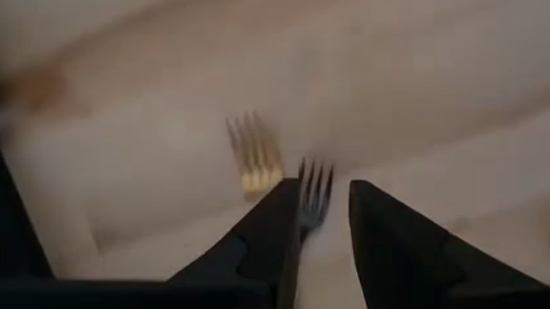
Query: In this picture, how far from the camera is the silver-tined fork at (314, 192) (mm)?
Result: roughly 269mm
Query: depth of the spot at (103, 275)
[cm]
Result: roughly 31.3cm
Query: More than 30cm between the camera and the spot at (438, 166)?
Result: no
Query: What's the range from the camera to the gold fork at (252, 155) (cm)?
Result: roughly 27.1cm
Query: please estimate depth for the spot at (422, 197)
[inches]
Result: roughly 10.1in
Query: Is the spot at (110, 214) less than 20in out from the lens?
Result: yes
